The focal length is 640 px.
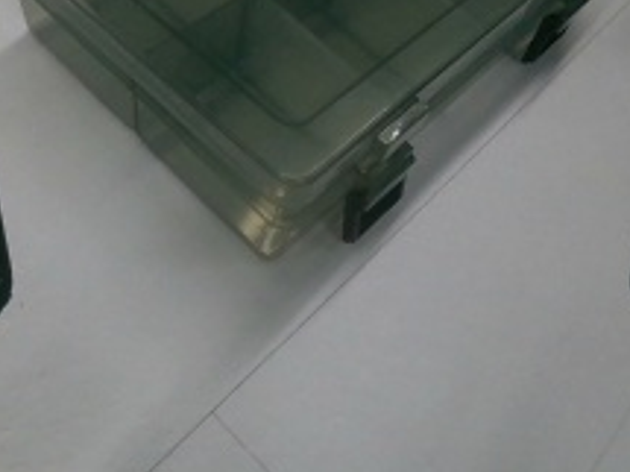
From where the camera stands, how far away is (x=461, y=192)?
23.1 cm

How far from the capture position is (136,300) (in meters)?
0.189

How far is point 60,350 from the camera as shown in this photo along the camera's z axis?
0.177 m

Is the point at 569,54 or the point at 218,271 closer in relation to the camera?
the point at 218,271

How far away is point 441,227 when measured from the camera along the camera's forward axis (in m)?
0.223

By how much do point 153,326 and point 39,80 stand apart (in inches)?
3.87

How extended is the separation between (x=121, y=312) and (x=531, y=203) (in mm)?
149

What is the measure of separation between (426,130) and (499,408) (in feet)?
0.335

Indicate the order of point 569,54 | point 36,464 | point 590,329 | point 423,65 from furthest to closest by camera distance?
point 569,54, point 590,329, point 423,65, point 36,464

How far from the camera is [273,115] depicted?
0.171m

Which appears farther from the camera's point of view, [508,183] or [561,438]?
[508,183]

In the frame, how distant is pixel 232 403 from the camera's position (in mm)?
182

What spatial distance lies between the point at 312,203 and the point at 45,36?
12.0 centimetres

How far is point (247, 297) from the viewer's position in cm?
19.7

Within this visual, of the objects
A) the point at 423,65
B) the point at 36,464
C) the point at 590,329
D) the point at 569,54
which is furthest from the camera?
the point at 569,54

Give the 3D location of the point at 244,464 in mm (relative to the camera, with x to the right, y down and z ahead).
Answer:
(-20, 63, 175)

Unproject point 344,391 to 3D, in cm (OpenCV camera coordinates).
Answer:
(0.8, 4.6, 19.0)

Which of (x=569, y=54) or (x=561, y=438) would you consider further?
(x=569, y=54)

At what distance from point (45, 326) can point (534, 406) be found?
0.490 feet

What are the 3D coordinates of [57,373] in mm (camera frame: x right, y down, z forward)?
(-72, 39, 175)

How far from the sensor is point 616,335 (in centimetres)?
21.9

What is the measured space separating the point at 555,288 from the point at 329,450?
0.319 feet

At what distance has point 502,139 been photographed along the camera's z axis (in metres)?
0.246
